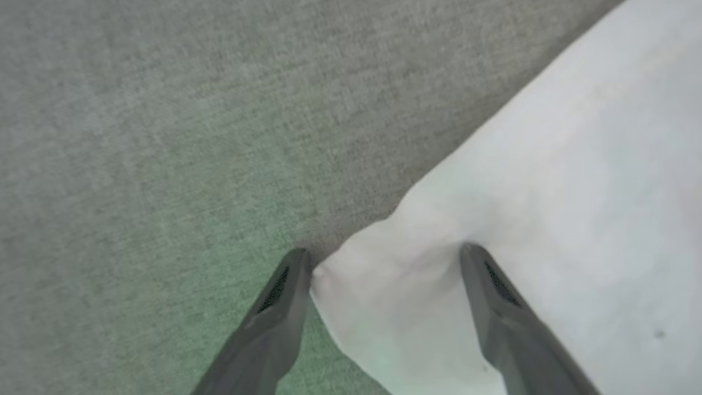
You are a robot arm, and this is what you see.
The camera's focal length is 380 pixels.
Measured from the camera, the point at x=367, y=390 is 11 cm away.
The depth of the point at x=179, y=87 is 11 cm.
Measured from the camera, the point at x=347, y=1 is 10 cm away.
In camera coordinates, the point at x=275, y=57 has a depth of 10 cm.
The point at x=124, y=77 appears at a camera distance of 11 cm.
